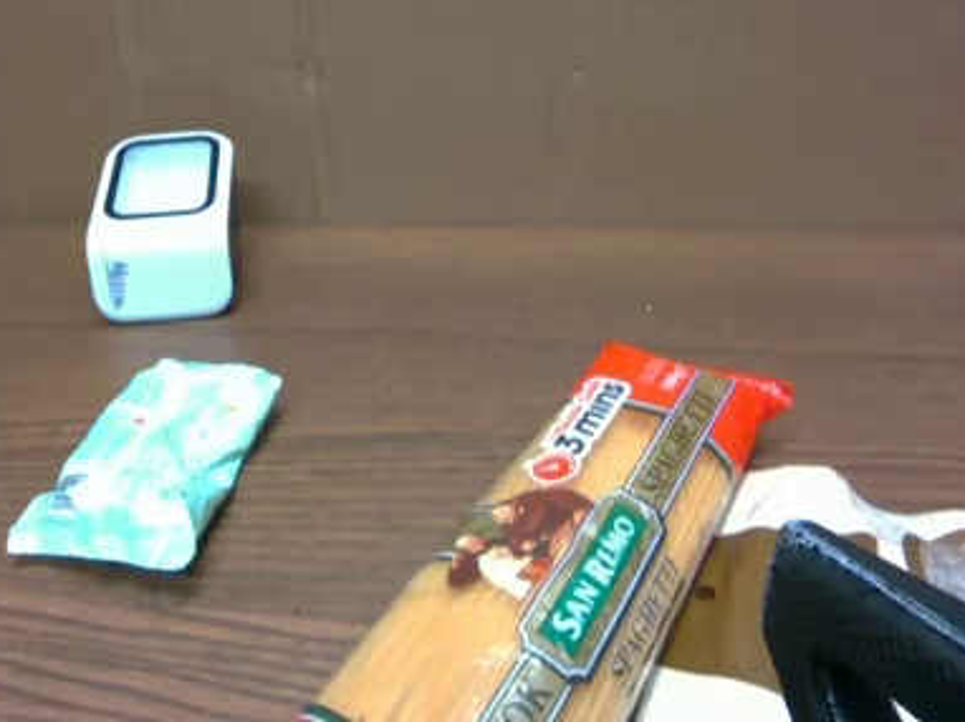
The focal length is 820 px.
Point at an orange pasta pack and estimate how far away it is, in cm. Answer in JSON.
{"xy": [519, 632], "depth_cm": 26.0}
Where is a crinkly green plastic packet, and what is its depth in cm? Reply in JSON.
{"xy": [155, 465], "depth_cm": 35.5}
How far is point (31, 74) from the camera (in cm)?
66.1
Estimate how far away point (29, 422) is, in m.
0.441
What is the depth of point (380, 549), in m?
0.344
